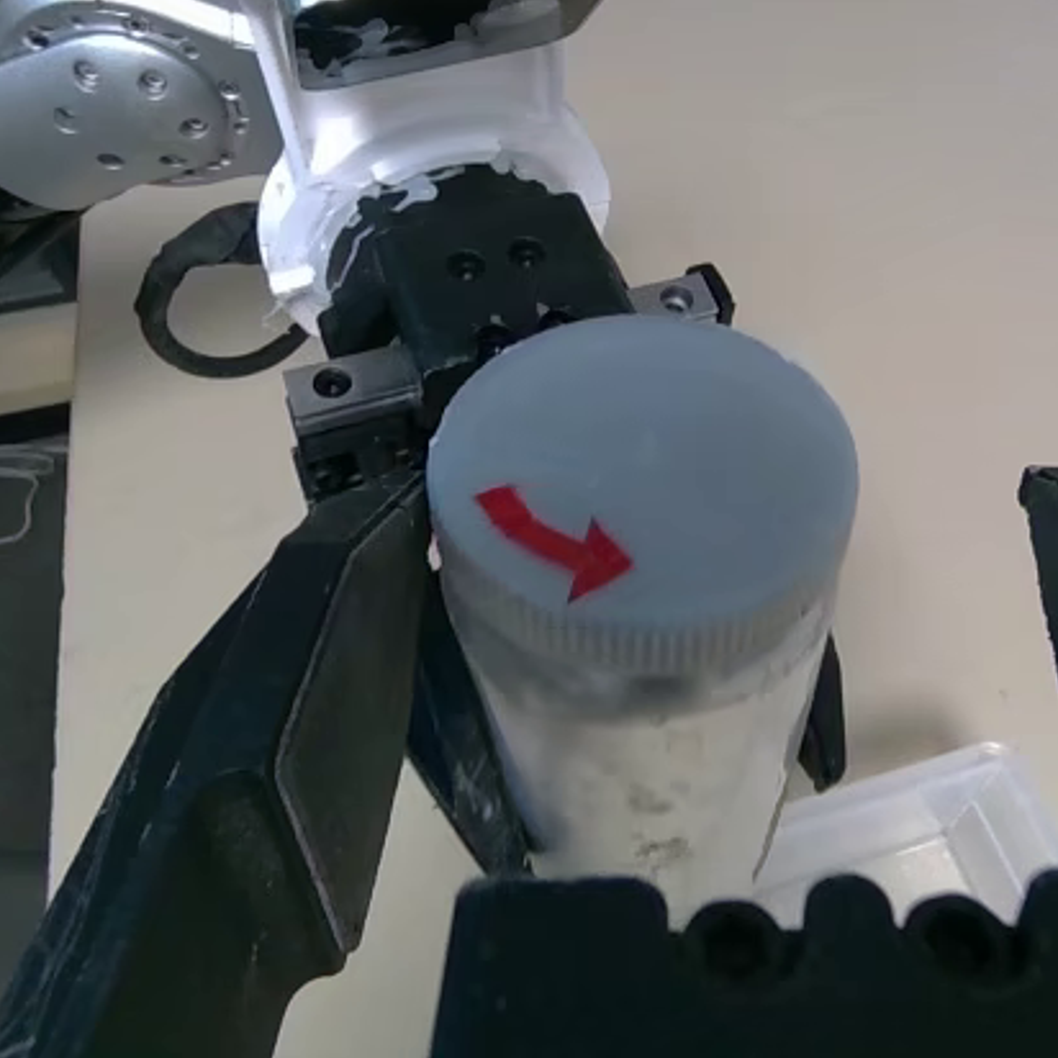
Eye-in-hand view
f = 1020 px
(1) Tell me if the grey round cap located at [645, 478] would slide into a 70 mm opening without touching the sides. (yes/no)
Solution: yes
(2) Work out how far the grey round cap located at [645, 478] is from the camera's viewpoint. Report lengths in millimetres.
Solution: 114 mm or so.
